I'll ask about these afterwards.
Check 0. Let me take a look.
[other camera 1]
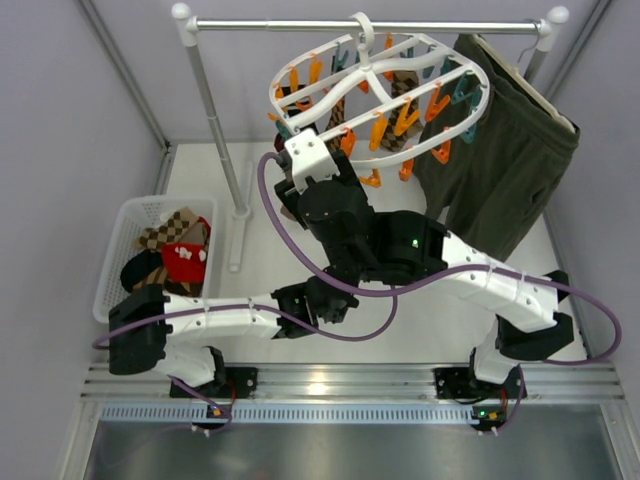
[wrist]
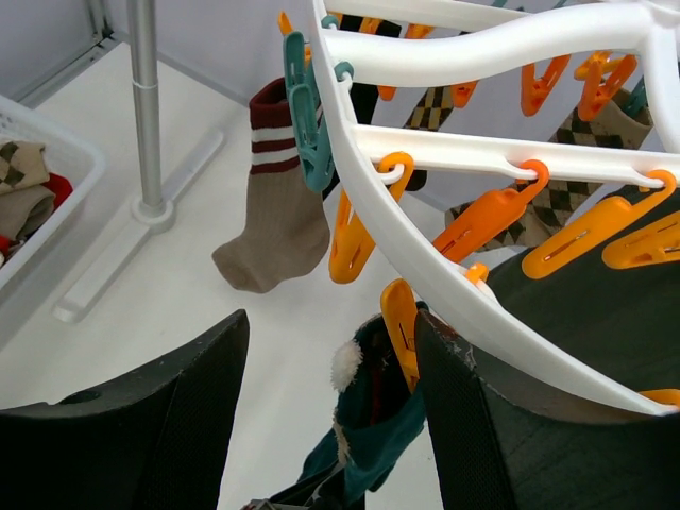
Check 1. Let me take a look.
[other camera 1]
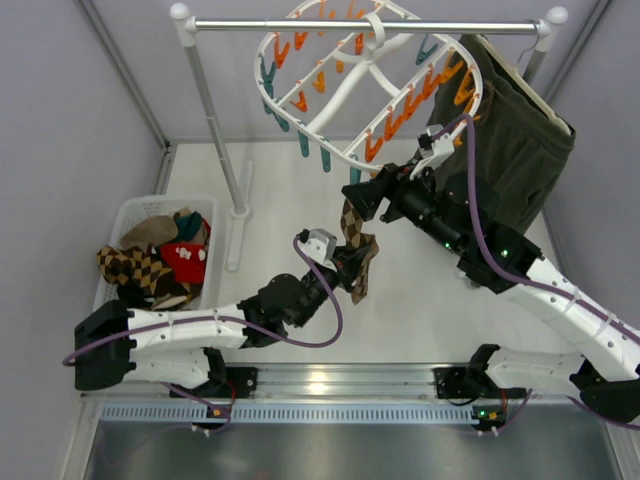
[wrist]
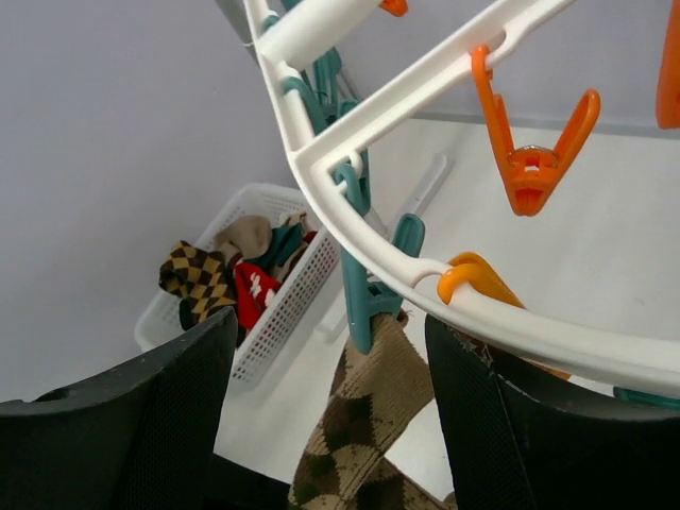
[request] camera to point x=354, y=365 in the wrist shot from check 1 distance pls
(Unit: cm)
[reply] 16.5
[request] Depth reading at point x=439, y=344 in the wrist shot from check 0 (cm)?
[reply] 11.1
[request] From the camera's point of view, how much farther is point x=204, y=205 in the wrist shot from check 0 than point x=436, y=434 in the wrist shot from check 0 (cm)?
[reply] 52.9
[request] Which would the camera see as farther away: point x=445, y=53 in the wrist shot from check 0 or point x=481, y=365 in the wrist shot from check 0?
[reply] point x=445, y=53 in the wrist shot from check 0
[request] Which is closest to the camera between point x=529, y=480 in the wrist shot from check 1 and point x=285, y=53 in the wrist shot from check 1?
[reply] point x=529, y=480 in the wrist shot from check 1
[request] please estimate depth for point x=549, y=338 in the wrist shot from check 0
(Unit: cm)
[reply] 52.0
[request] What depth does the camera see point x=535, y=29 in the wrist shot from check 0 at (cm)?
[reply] 18.6
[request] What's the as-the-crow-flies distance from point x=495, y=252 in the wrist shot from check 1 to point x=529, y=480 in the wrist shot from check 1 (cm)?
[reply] 54.7
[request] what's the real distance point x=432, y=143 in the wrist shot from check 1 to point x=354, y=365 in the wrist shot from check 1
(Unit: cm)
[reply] 67.1
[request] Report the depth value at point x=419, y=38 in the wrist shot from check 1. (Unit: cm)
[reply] 69.9
